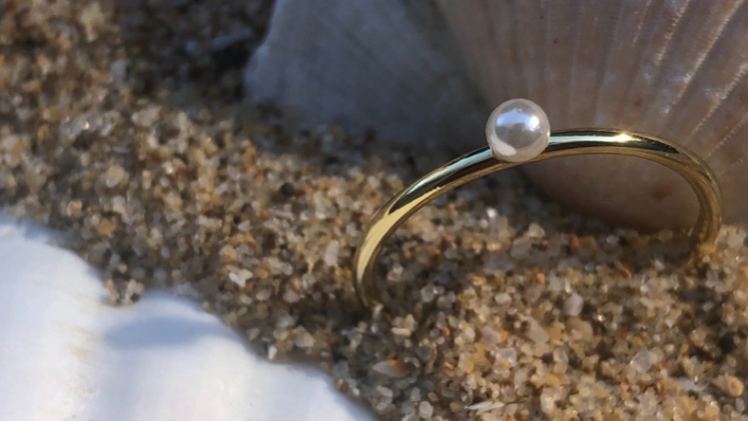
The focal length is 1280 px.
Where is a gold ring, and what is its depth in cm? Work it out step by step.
Pixel: (524, 149)
Edge pixels: (374, 216), (700, 157)
Size in the image = √((700 - 374)² + (216 - 157)²) = 331 px
True size ≈ 1.8 cm
Depth = focal length × true size / size in the image = 1280 × 1.8 / 331 = 7.0 cm
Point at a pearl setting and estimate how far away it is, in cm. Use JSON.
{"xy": [519, 131], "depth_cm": 6.6}
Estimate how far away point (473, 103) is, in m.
0.081
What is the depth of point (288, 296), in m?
0.074
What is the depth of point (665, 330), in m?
0.076
